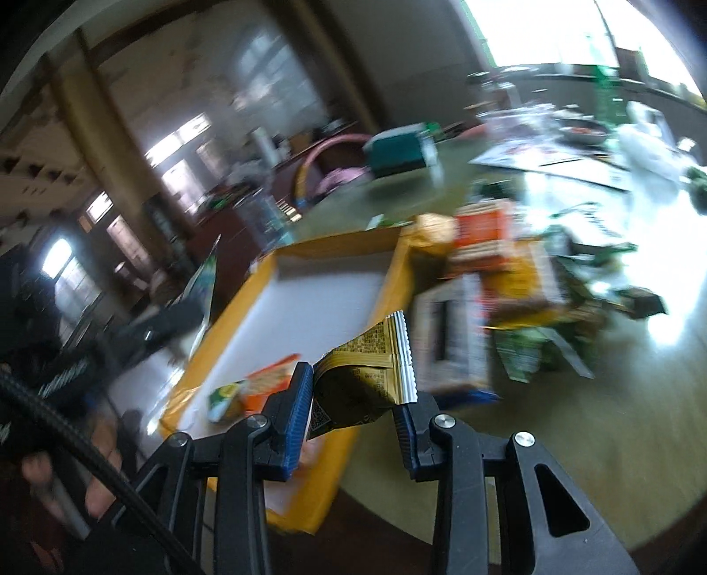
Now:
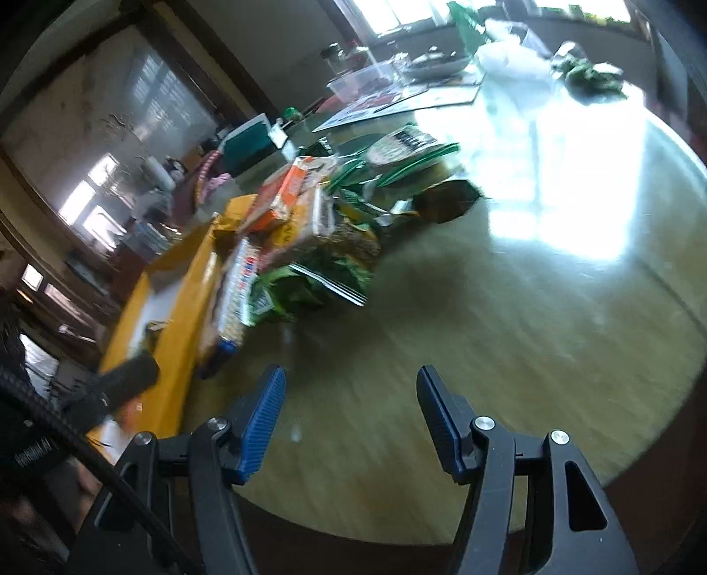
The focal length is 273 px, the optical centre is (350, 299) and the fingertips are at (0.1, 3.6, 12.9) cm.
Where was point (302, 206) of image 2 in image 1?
[521, 260]
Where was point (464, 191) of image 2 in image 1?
[658, 305]
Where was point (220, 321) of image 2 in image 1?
[472, 366]
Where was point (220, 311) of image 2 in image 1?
[465, 353]
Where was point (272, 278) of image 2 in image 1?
[532, 338]
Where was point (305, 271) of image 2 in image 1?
[554, 340]
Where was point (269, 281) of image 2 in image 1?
[532, 341]
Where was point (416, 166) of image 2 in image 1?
[609, 256]
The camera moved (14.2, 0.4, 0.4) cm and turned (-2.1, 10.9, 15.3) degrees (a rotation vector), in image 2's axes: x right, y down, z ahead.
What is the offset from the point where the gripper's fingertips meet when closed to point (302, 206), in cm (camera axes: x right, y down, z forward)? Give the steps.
In image 1: (521, 260)
Lens distortion: too large to triangulate
Depth: about 22.9 cm
Right of the camera: about -4.3 cm
Down from the camera: about -8.2 cm
From the fingertips = (right, down, depth) - fingertips = (-4.3, -8.2, 22.9) - (0.1, 3.6, 12.9) = (-4.4, -11.8, 10.0) cm
Between the fingers? no
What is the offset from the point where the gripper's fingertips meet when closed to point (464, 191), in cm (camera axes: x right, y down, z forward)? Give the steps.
In image 1: (658, 305)
Lens distortion: too large to triangulate
Depth: about 14.7 cm
Right of the camera: about 6.9 cm
Down from the camera: about -6.6 cm
From the fingertips = (right, down, depth) - fingertips = (6.9, -6.6, 14.7) - (0.1, 3.6, 12.9) = (6.8, -10.2, 1.8) cm
Between the fingers? no
